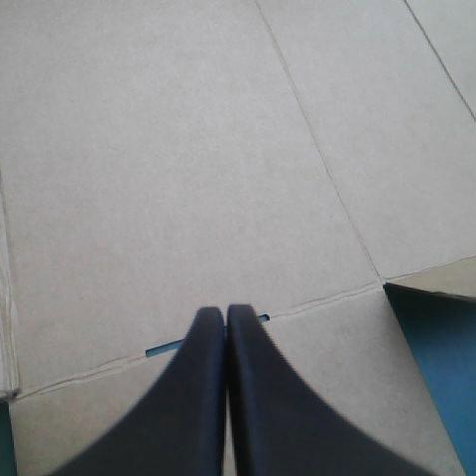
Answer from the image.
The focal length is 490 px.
### Left or right: which way must the jaws travel to line up with the box at pixel (x=166, y=178)? Use a full sentence.
The box at pixel (x=166, y=178) lies to the gripper's left.

